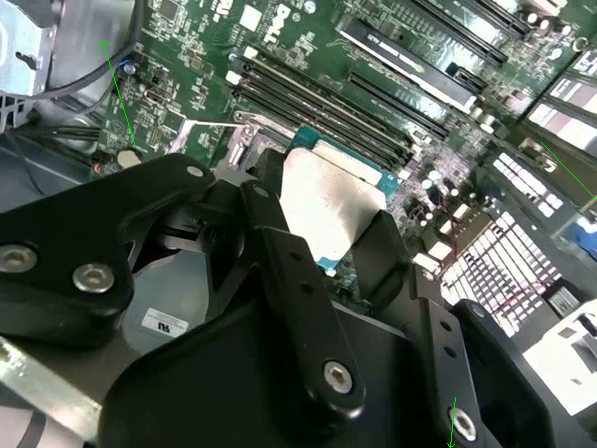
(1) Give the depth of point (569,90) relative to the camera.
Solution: about 253 mm
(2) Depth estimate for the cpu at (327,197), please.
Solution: about 150 mm
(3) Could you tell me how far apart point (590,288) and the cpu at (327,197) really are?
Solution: about 148 mm
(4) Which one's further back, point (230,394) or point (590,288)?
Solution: point (590,288)
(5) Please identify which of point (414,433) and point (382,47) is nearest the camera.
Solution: point (414,433)
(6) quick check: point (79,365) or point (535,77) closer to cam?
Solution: point (79,365)
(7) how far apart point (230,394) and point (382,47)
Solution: about 192 mm
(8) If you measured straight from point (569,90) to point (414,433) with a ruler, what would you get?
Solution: about 281 mm
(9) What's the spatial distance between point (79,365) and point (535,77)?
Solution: about 323 mm
